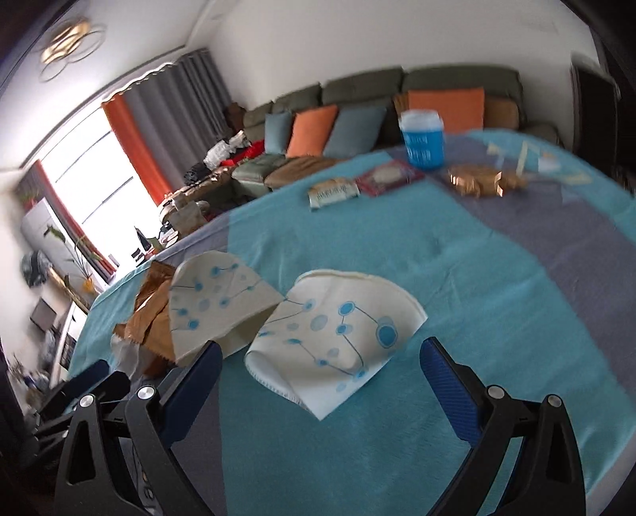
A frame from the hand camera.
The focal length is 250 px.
Q: Find out if the cup near x=338, y=337 is farther than 0.05 m from the camera
Return JSON.
A: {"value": true}
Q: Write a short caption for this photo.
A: Robot grippers over a cluttered living-room table
Q: Please report the distance between the lens and the surface at x=352, y=153. Measure in metres. Return JSON.
A: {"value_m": 1.303}
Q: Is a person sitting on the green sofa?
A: No, nobody is sitting there.
Q: Determine whether the surface at x=449, y=337 is positioned at a distance of less than 0.2 m from the camera. Return JSON.
A: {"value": true}
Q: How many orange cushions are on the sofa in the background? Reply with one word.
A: Two
Q: How much distance separates the camera from the surface at x=296, y=433 (metres)? Return JSON.
A: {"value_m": 0.115}
